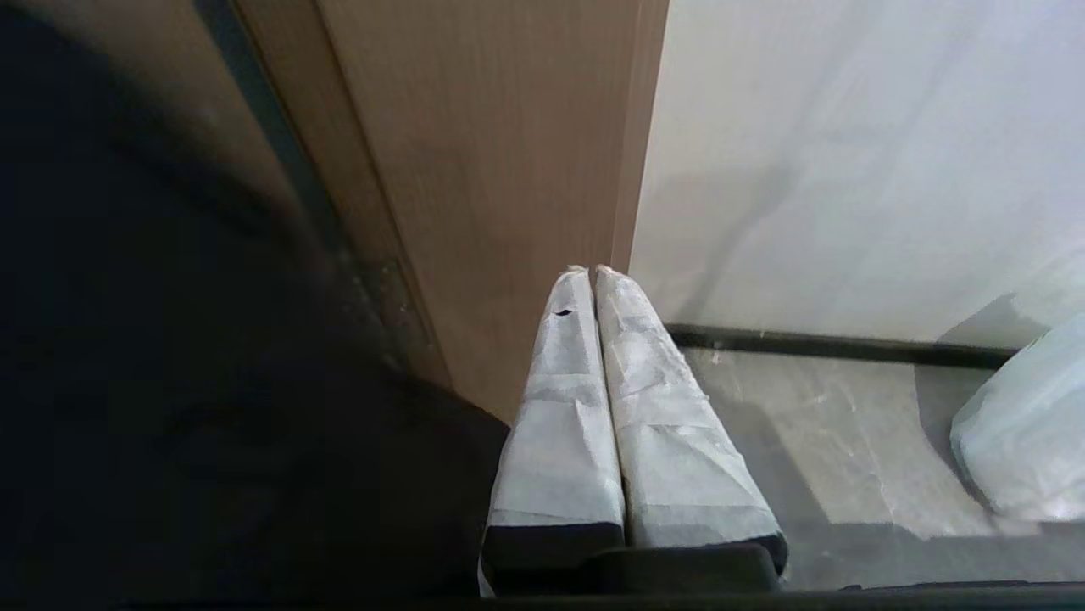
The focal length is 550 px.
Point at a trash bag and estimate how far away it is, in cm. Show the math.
Pixel: (1026, 433)
Opposite edges: (1017, 354), (1017, 519)
Size in the image = 519 − 354 = 165 px
True size ≈ 20.4 cm
Depth = focal length × true size ÷ size in the image = 550 × 20.4 ÷ 165 = 68.0 cm
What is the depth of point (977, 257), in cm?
64.6
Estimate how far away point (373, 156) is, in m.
0.39
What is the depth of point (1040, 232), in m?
0.60
